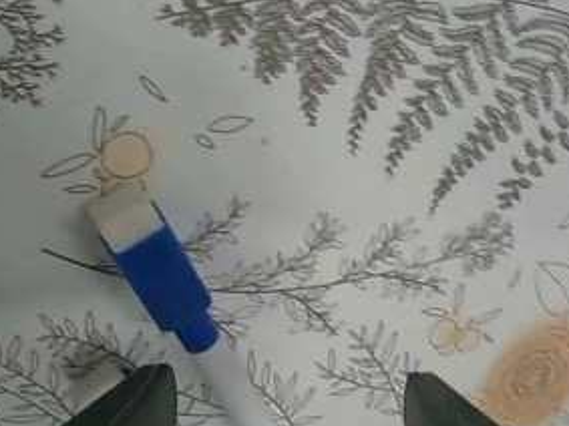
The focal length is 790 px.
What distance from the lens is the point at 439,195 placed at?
19.5 centimetres

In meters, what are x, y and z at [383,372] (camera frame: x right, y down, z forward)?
(0.027, 0.044, 0.213)

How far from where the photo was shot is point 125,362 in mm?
177

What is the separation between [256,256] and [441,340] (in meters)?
0.068

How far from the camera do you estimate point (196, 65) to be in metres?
0.155

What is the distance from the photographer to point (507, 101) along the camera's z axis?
0.191 metres

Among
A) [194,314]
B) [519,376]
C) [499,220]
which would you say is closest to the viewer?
[194,314]

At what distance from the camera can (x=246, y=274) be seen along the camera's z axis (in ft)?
0.593

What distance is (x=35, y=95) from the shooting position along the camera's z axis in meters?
0.145

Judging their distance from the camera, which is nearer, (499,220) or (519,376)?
(499,220)

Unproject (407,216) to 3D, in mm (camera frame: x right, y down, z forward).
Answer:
(30, 1, 193)

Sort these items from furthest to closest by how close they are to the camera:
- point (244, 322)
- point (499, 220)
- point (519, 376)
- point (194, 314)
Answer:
point (519, 376)
point (499, 220)
point (244, 322)
point (194, 314)

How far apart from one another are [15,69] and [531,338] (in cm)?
16.5

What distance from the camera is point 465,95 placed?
18.5 cm

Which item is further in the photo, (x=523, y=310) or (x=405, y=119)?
(x=523, y=310)

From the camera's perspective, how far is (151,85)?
15.4 cm

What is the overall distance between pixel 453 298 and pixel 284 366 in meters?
0.050

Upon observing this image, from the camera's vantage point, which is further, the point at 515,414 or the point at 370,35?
the point at 515,414

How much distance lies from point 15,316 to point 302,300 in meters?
0.067

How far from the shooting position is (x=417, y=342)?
214 mm

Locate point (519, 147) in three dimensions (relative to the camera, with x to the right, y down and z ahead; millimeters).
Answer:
(59, -16, 199)

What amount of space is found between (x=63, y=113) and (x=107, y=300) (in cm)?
4.2
